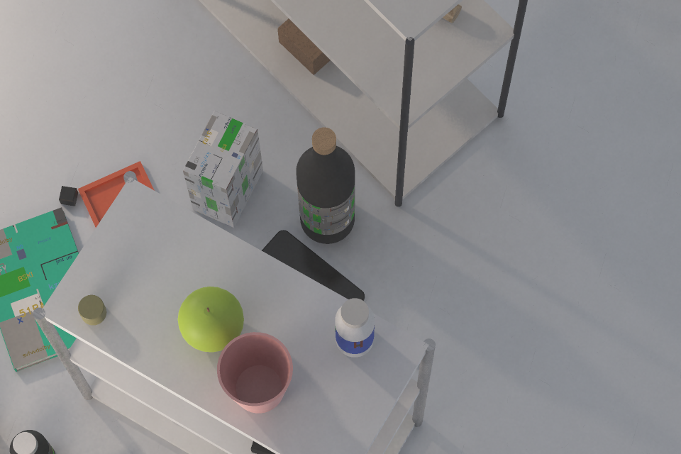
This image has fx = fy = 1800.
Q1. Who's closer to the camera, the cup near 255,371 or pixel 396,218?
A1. the cup near 255,371

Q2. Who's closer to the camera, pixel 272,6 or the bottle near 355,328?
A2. the bottle near 355,328

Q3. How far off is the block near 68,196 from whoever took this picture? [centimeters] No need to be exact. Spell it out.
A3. two hundred forty-eight centimetres

